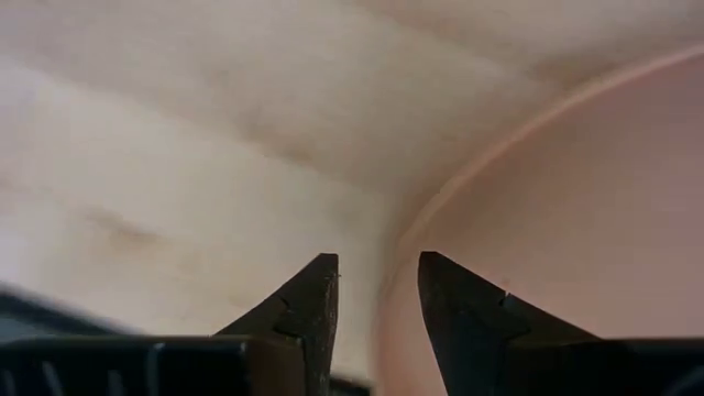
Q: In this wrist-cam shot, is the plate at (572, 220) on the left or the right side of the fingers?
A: right
